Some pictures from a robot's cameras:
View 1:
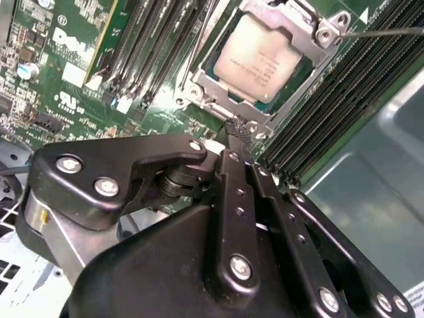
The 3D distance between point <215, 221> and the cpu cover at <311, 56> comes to 13 cm.
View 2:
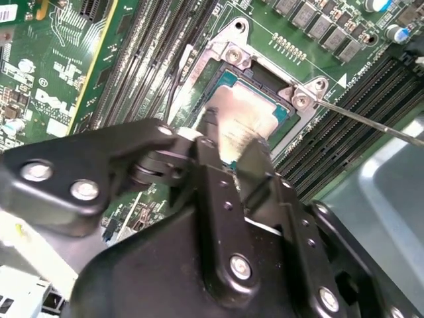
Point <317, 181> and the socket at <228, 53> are 11 cm apart.
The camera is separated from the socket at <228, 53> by 14 cm.
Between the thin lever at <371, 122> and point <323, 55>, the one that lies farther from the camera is point <323, 55>.
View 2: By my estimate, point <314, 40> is 14 cm from the camera.
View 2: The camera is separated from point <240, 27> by 14 cm.
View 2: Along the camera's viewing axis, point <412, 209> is 14 cm out.
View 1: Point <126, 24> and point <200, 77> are 5 cm apart.
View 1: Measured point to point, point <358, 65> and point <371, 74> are 1 cm apart.
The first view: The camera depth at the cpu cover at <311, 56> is 16 cm.
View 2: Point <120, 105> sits 16 cm from the camera.
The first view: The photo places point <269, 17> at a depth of 15 cm.
